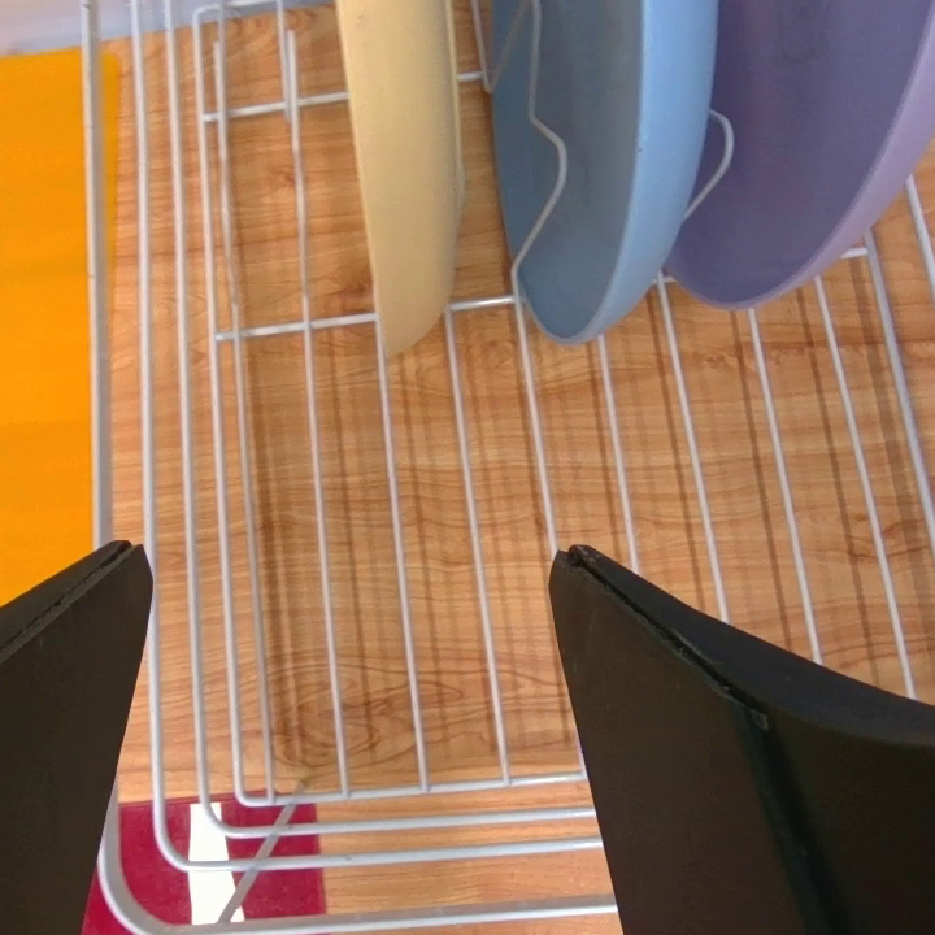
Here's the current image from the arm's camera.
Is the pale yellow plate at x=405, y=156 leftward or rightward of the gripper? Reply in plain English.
Relative to the end effector, the pale yellow plate at x=405, y=156 falls on the right.
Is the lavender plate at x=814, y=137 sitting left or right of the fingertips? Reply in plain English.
The lavender plate at x=814, y=137 is positioned to the gripper's right.
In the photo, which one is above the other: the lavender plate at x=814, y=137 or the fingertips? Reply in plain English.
In the photo, the lavender plate at x=814, y=137 is above the fingertips.
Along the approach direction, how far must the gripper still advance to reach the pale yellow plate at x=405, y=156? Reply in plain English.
Projected onto the approach axis, the distance from the fingertips to the pale yellow plate at x=405, y=156 comes to 0.113m.
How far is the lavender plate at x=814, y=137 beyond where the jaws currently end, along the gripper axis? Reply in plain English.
Along where the gripper points, the separation between its tips and the lavender plate at x=814, y=137 is 0.155m.
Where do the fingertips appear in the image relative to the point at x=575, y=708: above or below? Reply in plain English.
The fingertips appear above the point at x=575, y=708 in the image.
